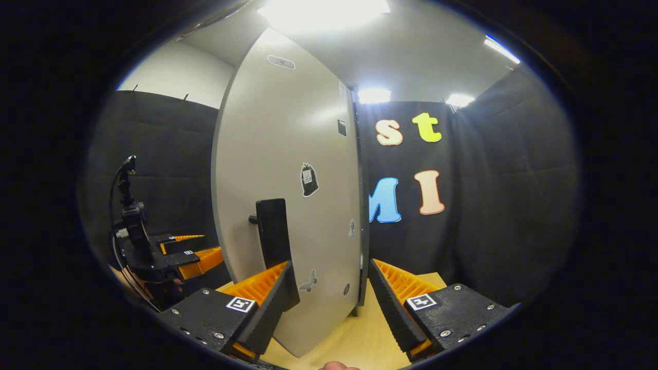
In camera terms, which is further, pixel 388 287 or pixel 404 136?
pixel 404 136

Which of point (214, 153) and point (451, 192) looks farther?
point (451, 192)

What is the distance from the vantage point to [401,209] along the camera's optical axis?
0.909 m

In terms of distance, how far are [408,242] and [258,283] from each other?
0.977 meters

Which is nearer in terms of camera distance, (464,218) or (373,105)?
(464,218)

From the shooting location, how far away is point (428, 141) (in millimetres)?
962

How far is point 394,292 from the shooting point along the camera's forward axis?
8.6 cm

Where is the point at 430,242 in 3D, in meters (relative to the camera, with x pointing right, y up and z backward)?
(0.626, -0.377, -0.836)

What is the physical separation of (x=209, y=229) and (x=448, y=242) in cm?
160.5

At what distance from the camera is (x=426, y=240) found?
0.843m

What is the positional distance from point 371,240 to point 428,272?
0.498m

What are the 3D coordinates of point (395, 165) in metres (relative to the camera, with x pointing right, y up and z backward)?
(0.418, 0.173, -0.981)

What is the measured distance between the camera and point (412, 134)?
1006mm

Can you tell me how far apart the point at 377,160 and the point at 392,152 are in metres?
0.124

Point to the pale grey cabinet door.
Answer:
[287, 180]

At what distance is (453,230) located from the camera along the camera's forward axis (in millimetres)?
808

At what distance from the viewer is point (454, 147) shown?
35.53 inches

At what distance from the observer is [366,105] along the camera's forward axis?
117.3 cm
